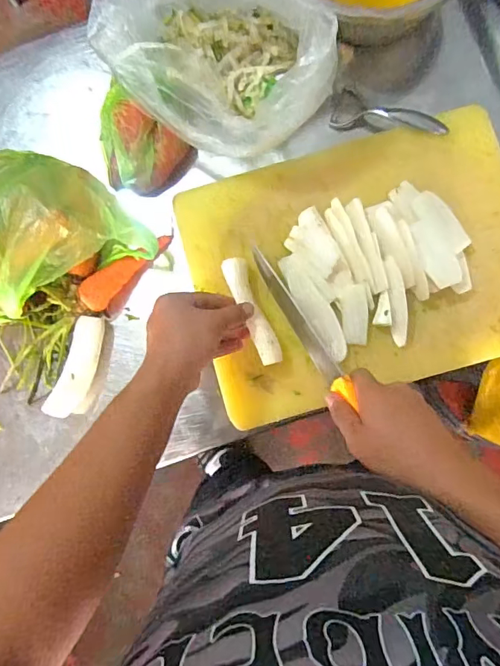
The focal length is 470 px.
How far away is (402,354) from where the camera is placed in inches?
22.07

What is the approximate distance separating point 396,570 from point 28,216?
50.0 cm

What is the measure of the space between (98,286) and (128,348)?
8.6 cm

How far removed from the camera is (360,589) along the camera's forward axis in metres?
0.24

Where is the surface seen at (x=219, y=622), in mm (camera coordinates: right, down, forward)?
(-14, 135, 226)

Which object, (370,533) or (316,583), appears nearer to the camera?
(316,583)

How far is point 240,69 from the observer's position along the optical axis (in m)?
0.56

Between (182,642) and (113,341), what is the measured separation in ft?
1.40

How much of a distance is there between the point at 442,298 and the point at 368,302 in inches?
3.55

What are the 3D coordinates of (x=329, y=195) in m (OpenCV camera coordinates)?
(0.096, -0.167, 0.563)

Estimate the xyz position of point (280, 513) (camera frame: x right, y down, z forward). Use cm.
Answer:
(2.2, 12.7, 34.0)

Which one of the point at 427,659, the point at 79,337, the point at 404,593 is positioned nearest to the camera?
the point at 427,659

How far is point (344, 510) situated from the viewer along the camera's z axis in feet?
1.09

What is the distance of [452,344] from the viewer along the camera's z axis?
0.55 metres

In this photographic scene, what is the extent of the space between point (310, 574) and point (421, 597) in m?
0.06

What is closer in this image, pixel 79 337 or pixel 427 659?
pixel 427 659

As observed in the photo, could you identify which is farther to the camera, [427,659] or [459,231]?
[459,231]

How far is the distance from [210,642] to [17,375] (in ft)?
1.61

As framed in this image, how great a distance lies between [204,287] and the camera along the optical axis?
578 millimetres

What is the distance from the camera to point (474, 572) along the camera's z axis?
0.858 ft

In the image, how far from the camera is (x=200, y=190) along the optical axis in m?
0.57

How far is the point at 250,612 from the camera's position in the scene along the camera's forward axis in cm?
22.9

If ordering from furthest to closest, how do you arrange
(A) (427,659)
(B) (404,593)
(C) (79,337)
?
(C) (79,337), (B) (404,593), (A) (427,659)
